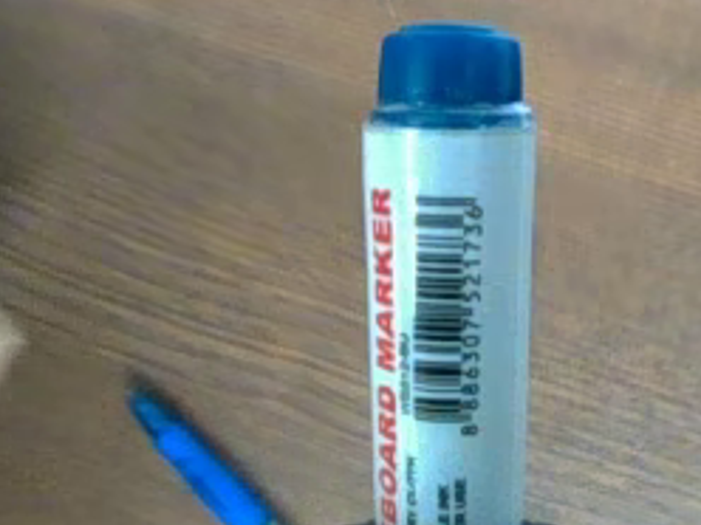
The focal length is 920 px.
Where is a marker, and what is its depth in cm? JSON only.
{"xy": [448, 134], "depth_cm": 7.3}
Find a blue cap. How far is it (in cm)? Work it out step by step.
Pixel: (448, 60)
Edges: (380, 64), (521, 64)
Apparent span = 521 - 380 = 141 px
True span: about 1.2 cm
Depth = focal length * true span / apparent span = 920 * 1.2 / 141 = 7.8 cm
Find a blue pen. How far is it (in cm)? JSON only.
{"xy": [233, 501], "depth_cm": 27.5}
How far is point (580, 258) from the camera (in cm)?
29.1
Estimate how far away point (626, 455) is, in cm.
28.3
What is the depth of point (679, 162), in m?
0.294
